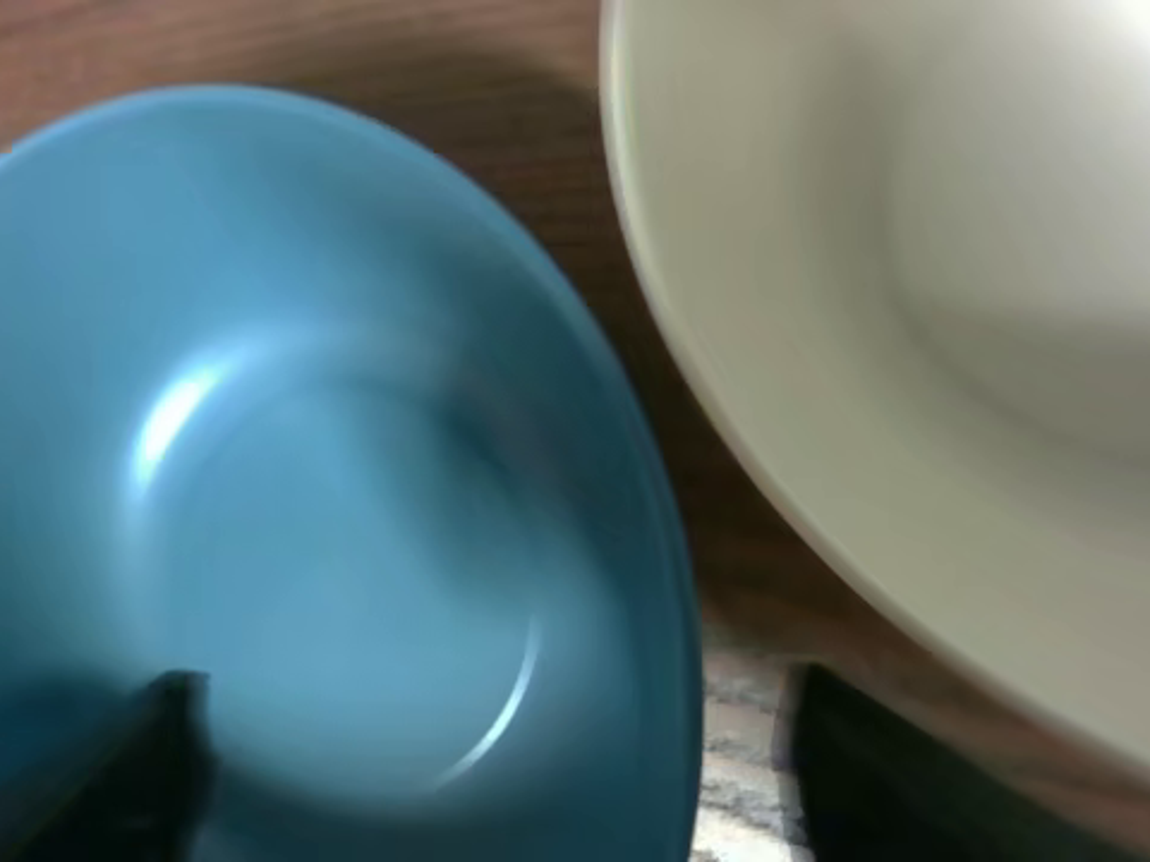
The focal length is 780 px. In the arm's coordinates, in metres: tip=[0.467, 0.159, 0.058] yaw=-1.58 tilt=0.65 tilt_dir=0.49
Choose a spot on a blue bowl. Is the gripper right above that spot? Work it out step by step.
Blue bowl: pixel (185, 480)
Where the gripper would land: (575, 639)
Error right in the image ~ -0.100 m
Error up in the image ~ 0.031 m
Image right, in the arm's axes = (cos(yaw), sin(yaw)) = (cos(-1.58), sin(-1.58)) = (-0.009, -1.000)
Image up, in the arm's axes = (-sin(yaw), cos(yaw)) = (1.000, -0.009)
Move = error right * image right + error up * image up = -0.100 * (-0.009, -1.000) + 0.031 * (1.000, -0.009) = (0.032, 0.100) m
Goal = tip + move = (0.467, 0.159) + (0.032, 0.100) = (0.499, 0.259) m
Distance to move = sqrt(0.032**2 + 0.100**2) = 0.105 m
Lined up (within 0.02 m)? 0.105 >= 0.02, so no
